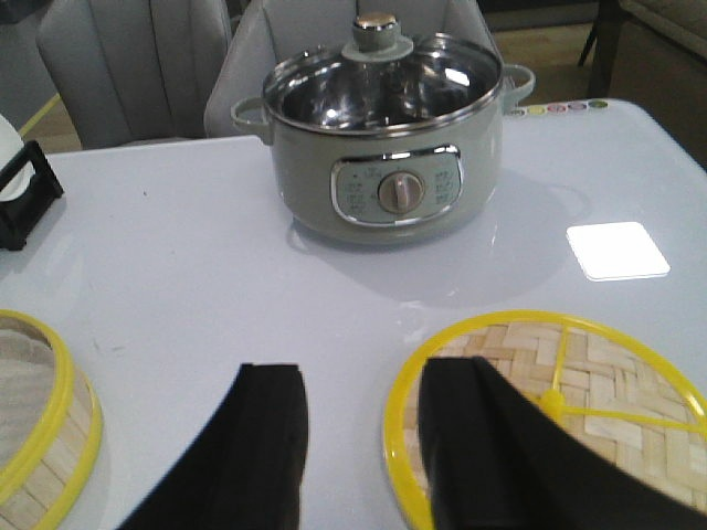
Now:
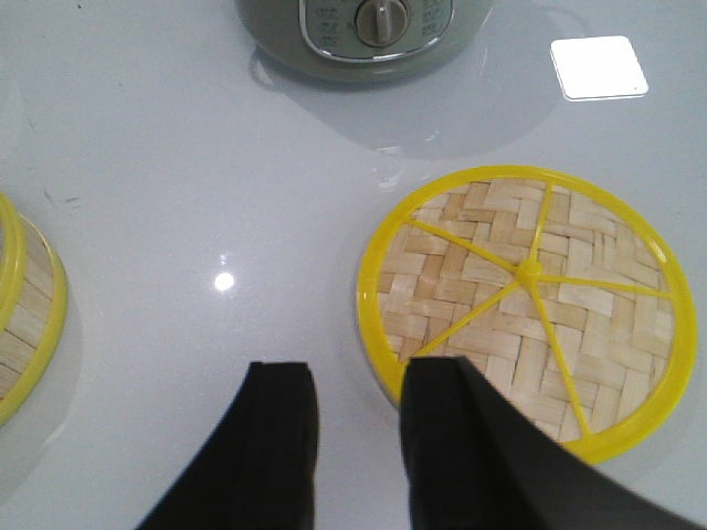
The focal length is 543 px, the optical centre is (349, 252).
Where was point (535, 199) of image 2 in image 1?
[552, 338]
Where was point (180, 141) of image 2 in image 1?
[221, 297]
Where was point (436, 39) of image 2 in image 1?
[449, 206]
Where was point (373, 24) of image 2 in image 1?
[394, 195]
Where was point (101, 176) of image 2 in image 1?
[147, 327]
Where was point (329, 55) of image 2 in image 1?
[356, 221]
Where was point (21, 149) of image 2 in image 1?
[79, 306]
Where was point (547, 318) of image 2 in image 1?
hidden
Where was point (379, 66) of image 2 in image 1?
[400, 230]
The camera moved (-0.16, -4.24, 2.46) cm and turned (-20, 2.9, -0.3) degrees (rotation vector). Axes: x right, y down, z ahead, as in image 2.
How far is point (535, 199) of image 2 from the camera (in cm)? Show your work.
Same point in image 1: (552, 338)
Lens distortion: small
Without the rotation = (552, 338) rotated by (20, -2.9, 0.3) degrees = (522, 148)
Parallax in y = 148 - 199 = -51 px
Pixels from centre = 148 - 252 = -104 px
Depth = (focal length * move down - pixels from centre * move ahead) / parallax = (543 * (-4.24) - (-104) * 2.46) / (-51) = (-2302.32 - (-255.84)) / (-51) = -2046.48 / (-51) = 40.1 cm
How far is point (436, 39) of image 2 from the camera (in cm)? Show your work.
Same point in image 1: (449, 206)
Lens distortion: small
Without the rotation = (449, 206) rotated by (20, -2.9, 0.3) degrees = (430, 2)
Parallax in y = 2 - 39 = -37 px
Pixels from centre = 2 - 252 = -250 px
Depth = (focal length * move down - pixels from centre * move ahead) / parallax = (543 * (-4.24) - (-250) * 2.46) / (-37) = (-2302.32 - (-615)) / (-37) = -1687.32 / (-37) = 45.6 cm
